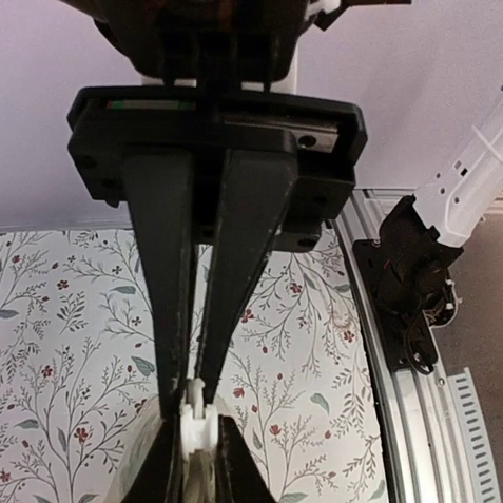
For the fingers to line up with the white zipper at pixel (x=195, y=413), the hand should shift 1 millimetre left.
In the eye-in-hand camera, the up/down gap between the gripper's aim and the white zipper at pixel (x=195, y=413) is 11 millimetres up.
